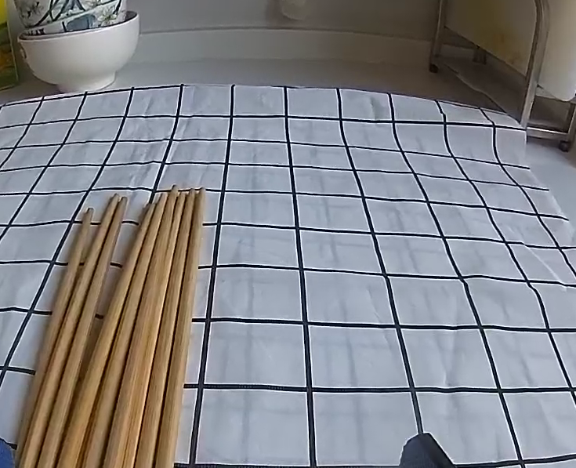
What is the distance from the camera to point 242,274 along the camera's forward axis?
0.26 m

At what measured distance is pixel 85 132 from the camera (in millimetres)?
386

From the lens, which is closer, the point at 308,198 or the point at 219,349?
the point at 219,349

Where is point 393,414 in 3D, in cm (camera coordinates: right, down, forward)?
(4.7, 7.4, 19.2)

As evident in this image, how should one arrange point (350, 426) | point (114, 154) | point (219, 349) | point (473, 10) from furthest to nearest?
1. point (473, 10)
2. point (114, 154)
3. point (219, 349)
4. point (350, 426)

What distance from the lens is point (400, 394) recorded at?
0.20 m

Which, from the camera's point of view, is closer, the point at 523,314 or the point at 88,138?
the point at 523,314

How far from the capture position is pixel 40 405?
6.61 inches

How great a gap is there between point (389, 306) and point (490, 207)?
146 millimetres

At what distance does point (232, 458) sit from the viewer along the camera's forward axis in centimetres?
16.9

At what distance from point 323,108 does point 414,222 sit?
15.6 centimetres

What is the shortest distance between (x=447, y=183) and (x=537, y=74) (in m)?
0.18

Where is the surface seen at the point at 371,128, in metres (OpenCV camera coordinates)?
(0.074, -0.093, 0.412)

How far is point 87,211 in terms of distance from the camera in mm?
288

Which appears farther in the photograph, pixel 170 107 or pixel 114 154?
pixel 170 107

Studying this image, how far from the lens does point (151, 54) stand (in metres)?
0.56

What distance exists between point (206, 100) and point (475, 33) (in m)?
0.33

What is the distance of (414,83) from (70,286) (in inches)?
18.74

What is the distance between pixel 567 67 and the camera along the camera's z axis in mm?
375

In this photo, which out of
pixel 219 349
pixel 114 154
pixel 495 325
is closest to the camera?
pixel 219 349

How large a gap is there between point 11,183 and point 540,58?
1.562 feet

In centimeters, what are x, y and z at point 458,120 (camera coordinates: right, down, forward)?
(15.5, -10.6, 41.2)

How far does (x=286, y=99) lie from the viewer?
1.369 feet
